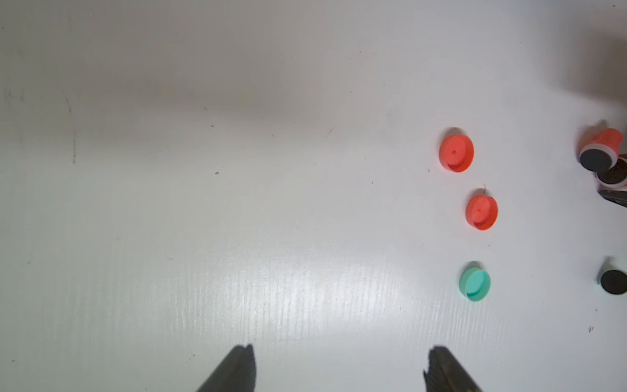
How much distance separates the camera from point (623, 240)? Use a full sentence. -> Along the camera's viewing axis, point (623, 240) is 287 mm out.
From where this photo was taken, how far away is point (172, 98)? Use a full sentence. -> The depth of point (172, 98) is 175 mm.
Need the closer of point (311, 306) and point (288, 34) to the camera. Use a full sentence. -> In the depth comparison of point (311, 306) and point (288, 34), the closer one is point (288, 34).
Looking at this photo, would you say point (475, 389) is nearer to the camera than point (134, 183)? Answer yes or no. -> Yes
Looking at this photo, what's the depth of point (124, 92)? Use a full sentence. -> The camera is separated from point (124, 92) by 169 mm.
